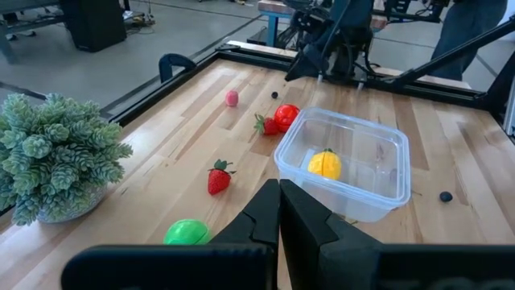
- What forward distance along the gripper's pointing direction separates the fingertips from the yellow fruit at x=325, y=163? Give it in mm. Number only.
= 245
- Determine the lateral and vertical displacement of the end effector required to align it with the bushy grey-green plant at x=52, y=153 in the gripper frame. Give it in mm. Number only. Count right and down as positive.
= [-213, 36]
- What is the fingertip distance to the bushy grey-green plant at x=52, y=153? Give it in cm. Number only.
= 25.7
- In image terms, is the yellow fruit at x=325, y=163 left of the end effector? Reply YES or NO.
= NO
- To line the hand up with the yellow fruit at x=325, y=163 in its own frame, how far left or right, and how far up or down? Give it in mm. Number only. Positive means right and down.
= [83, 93]
